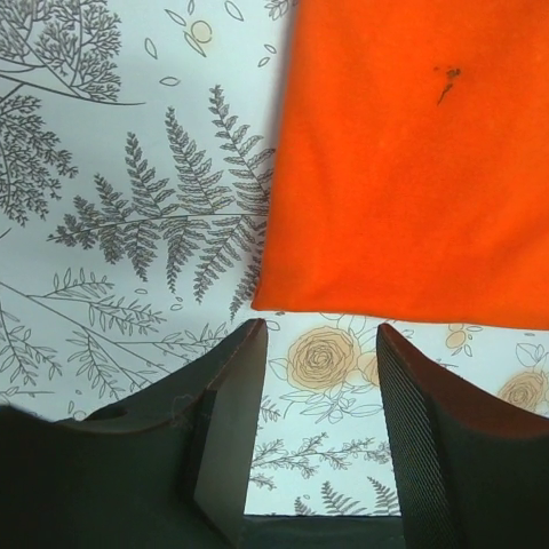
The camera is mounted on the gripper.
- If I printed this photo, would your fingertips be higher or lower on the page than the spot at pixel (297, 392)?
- higher
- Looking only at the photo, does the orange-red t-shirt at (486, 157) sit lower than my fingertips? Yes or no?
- no
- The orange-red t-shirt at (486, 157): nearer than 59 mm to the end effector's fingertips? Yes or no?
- no
